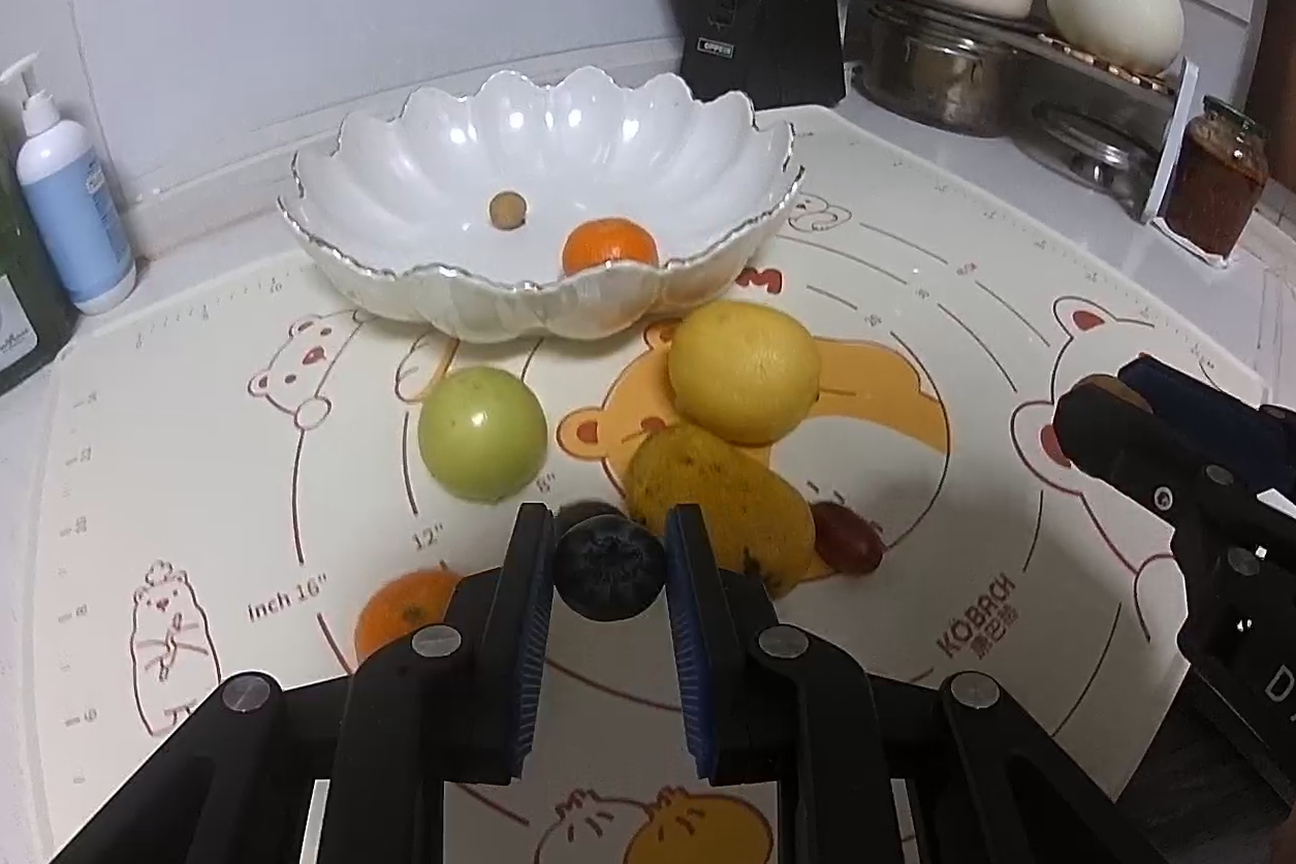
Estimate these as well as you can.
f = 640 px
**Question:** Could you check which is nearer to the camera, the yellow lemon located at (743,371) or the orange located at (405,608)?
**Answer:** the orange

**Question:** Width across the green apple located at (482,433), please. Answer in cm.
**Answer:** around 4.7 cm

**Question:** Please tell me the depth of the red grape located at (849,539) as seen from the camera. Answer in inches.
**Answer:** around 7.9 in

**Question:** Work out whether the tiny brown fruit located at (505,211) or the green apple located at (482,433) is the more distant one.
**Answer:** the tiny brown fruit

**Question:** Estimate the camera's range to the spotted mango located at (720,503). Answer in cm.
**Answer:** around 18.9 cm

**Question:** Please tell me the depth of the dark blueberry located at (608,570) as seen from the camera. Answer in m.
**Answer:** around 0.109 m

